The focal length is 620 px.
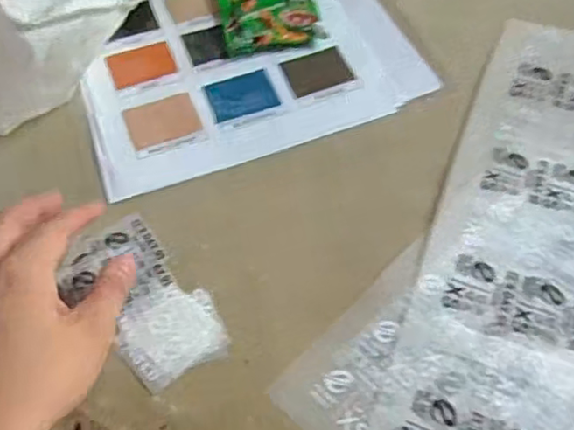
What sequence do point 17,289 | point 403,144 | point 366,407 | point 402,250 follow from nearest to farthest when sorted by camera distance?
1. point 17,289
2. point 366,407
3. point 402,250
4. point 403,144

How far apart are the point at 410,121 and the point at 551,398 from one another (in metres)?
0.208

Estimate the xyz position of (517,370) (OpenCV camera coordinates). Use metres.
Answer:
(0.127, 0.085, 0.343)

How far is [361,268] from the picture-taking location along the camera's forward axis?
385 mm

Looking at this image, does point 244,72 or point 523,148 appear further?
point 244,72

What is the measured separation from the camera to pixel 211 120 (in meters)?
0.459

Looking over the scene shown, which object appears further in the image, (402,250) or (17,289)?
(402,250)

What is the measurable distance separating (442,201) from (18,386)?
26.7 cm

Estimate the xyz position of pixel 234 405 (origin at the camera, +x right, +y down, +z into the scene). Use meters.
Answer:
(-0.028, 0.103, 0.343)

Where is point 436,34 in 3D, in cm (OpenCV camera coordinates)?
(12.2, -14.8, 49.7)

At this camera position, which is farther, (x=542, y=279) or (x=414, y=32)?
(x=414, y=32)

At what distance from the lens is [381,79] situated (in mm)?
472

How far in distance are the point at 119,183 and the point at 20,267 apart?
12.6 cm

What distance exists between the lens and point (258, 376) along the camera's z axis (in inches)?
13.82

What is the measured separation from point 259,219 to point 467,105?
178mm

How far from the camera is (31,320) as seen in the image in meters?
0.304

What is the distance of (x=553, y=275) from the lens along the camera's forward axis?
371 mm

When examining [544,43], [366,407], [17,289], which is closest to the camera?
[17,289]

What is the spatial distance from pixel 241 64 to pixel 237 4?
6.6cm

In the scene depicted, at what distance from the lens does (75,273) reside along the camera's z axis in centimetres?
39.4

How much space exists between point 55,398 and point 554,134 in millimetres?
353

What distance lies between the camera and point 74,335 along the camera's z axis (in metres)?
0.311

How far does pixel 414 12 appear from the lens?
519 mm
